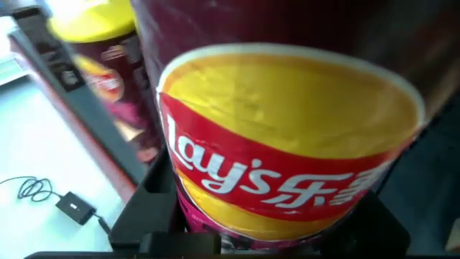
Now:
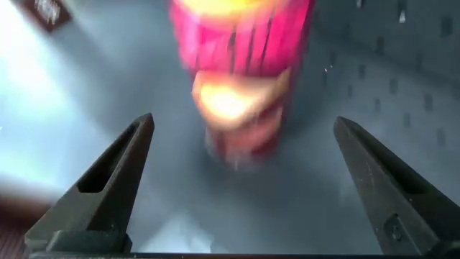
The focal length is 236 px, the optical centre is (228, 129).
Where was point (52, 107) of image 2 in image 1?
hidden
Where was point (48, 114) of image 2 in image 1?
hidden
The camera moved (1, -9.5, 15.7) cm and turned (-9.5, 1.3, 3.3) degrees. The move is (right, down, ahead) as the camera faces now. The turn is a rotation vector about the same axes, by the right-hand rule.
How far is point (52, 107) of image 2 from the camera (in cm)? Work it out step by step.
Match in image 1: hidden, so can't triangulate
Depth by eye ≈ 26.1 cm
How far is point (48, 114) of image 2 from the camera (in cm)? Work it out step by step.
Match in image 1: hidden, so can't triangulate
Depth by eye ≈ 25.6 cm
